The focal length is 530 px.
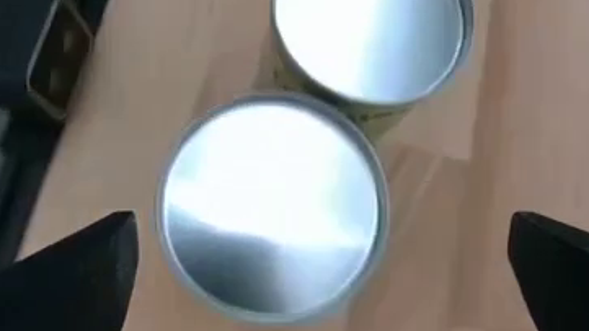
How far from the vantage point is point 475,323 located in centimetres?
25.1

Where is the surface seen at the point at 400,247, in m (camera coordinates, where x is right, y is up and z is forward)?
(0.050, -0.038, 0.253)

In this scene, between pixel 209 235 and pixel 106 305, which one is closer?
pixel 106 305

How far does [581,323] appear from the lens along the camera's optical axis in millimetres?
88

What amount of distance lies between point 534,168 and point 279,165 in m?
0.17

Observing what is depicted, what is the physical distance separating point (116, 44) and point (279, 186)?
0.14 meters

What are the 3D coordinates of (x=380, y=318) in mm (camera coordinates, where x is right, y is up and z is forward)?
(39, -69, 245)

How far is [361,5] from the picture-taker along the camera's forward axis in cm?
16.8

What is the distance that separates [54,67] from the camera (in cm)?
21.1

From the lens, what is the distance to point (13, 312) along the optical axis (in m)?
0.07

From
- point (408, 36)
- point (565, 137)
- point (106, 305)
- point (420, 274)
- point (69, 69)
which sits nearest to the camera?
point (106, 305)

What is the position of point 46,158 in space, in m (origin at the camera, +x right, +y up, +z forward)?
(-0.111, 0.003, 0.235)

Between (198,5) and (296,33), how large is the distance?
11.6cm

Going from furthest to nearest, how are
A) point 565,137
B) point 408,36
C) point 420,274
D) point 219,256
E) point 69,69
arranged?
point 565,137 → point 420,274 → point 69,69 → point 408,36 → point 219,256

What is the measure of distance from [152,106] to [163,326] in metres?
0.10

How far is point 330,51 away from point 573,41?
0.19 metres

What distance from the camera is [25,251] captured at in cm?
22.7

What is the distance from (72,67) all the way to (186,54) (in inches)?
2.14

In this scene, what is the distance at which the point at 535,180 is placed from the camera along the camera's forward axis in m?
0.27

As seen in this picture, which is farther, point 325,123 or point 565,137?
point 565,137

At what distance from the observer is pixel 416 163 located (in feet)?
0.86

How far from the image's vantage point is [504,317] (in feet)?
0.83

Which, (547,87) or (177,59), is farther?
(547,87)
